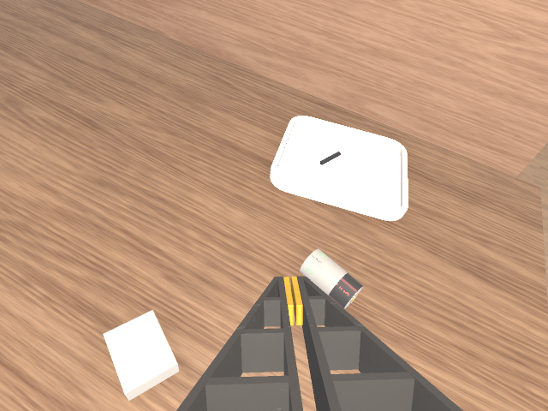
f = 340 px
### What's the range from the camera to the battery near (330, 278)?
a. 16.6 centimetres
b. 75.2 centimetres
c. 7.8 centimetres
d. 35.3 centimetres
d

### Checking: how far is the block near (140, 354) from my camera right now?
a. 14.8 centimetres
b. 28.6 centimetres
b

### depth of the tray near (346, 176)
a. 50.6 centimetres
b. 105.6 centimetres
a

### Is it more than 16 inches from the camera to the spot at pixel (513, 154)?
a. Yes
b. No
a

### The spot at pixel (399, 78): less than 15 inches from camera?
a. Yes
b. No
b

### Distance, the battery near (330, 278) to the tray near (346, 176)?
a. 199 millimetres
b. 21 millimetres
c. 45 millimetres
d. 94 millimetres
a

